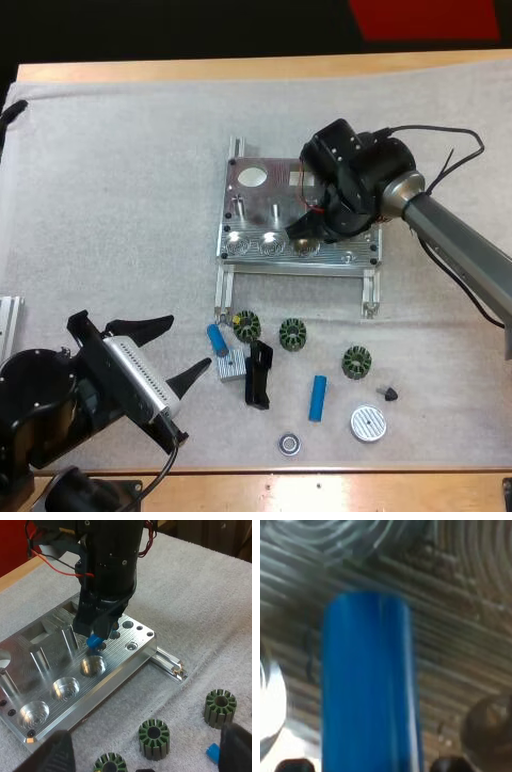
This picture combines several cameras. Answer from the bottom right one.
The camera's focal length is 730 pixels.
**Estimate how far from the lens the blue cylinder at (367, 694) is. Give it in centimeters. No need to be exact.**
11cm

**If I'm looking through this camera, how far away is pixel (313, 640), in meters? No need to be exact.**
0.15m

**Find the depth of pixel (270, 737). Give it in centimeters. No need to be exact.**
16cm

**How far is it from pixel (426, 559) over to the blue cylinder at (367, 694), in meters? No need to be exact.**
0.05m

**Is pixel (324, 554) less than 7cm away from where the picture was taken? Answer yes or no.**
no

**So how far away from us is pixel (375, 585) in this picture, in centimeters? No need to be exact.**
15cm

